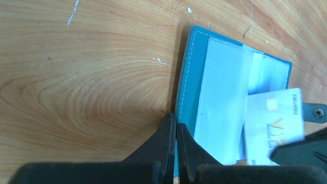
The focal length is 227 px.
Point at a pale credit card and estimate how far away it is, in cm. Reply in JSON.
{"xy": [274, 122], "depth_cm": 19.9}
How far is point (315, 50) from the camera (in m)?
0.303
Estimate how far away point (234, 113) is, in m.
0.186
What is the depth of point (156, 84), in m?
0.141
